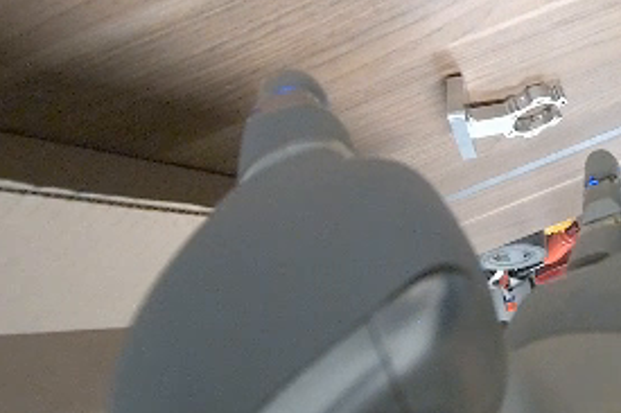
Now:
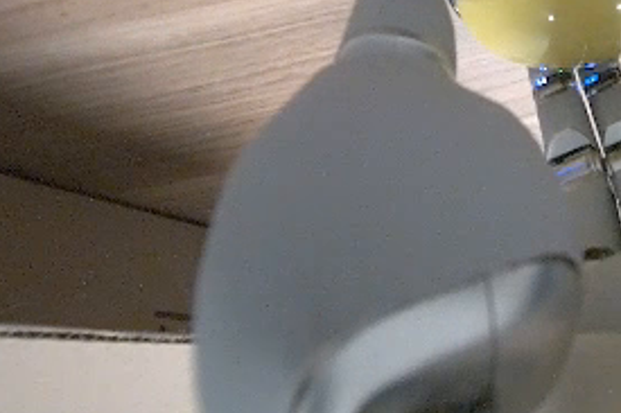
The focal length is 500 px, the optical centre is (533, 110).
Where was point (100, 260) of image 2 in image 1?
[163, 196]
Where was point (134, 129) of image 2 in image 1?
[170, 92]
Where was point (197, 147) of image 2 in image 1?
[220, 101]
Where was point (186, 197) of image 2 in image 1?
[215, 149]
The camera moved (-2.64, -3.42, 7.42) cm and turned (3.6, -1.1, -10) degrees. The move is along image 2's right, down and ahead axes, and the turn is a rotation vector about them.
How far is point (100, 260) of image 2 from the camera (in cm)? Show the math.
Match in image 1: (163, 196)
Lens distortion: small, but non-square pixels can throw off triangulation
Depth ~ 22.1 cm
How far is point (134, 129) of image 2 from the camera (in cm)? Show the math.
Match in image 1: (170, 92)
Lens distortion: small
Corrected for the turn = (170, 92) rotated by (-3.6, 1.1, 10) degrees = (192, 62)
Parallax in y = 62 - 129 = -67 px
Pixels from centre = 62 - 110 = -48 px
Depth = (focal length * move down - pixels from centre * move ahead) / parallax = (500 * (-3.42) - (-48) * 7.42) / (-67) = (-1710 - (-356.16)) / (-67) = -1353.84 / (-67) = 20.2 cm
